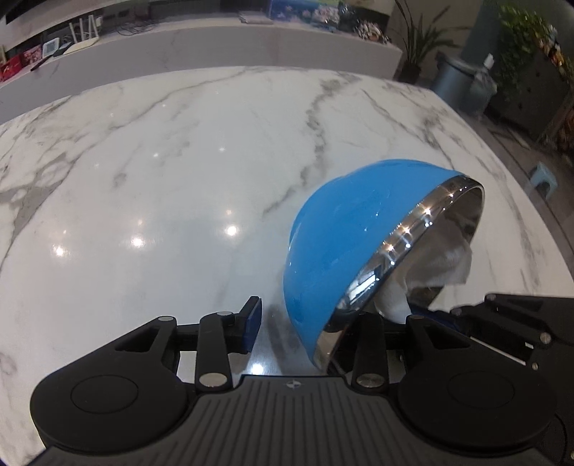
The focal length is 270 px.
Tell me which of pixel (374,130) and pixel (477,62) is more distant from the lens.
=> pixel (477,62)
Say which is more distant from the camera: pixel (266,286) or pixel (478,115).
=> pixel (478,115)
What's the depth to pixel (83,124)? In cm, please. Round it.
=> 26 cm
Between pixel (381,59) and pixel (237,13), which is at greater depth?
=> pixel (381,59)
